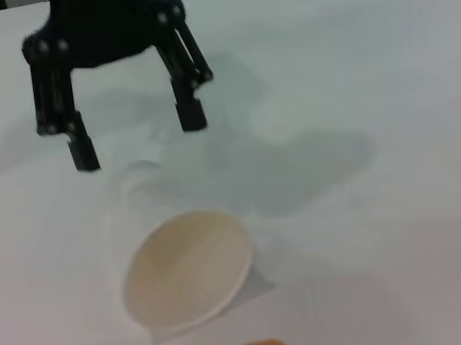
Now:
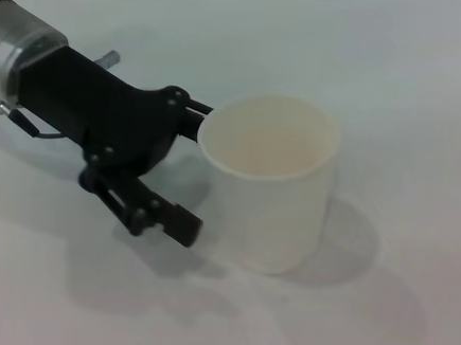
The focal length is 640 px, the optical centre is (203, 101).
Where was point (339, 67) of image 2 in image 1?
[318, 68]
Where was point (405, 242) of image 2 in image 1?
[384, 227]
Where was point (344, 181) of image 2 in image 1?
[326, 174]
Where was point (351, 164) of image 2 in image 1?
[331, 158]
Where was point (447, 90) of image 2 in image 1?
[421, 85]
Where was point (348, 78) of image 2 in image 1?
[326, 79]
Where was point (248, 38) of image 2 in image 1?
[230, 45]
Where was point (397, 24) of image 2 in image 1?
[372, 27]
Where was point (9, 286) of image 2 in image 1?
[8, 286]
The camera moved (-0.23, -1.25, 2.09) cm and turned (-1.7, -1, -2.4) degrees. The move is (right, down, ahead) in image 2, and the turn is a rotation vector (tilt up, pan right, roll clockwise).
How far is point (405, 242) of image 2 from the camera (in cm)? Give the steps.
Match in image 1: (384, 227)
Lens distortion: small
Without the rotation = (384, 227) rotated by (1.7, 1, 2.4) degrees = (390, 216)
Parallax in y = 216 - 242 = -26 px
Pixels from centre = 216 - 101 = 115 px
Depth = (focal length * move down - pixels from centre * move ahead) / parallax = (640 * (-1.25) - 115 * 2.09) / (-26) = (-800 - 240.35) / (-26) = -1040.35 / (-26) = 40.0 cm
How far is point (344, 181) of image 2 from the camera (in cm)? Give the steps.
Match in image 1: (326, 174)
Lens distortion: small
Without the rotation = (326, 174) rotated by (1.7, 1, 2.4) degrees = (334, 160)
Parallax in y = 160 - 181 = -21 px
Pixels from centre = 160 - 101 = 59 px
Depth = (focal length * move down - pixels from centre * move ahead) / parallax = (640 * (-1.25) - 59 * 2.09) / (-21) = (-800 - 123.31) / (-21) = -923.31 / (-21) = 44.0 cm
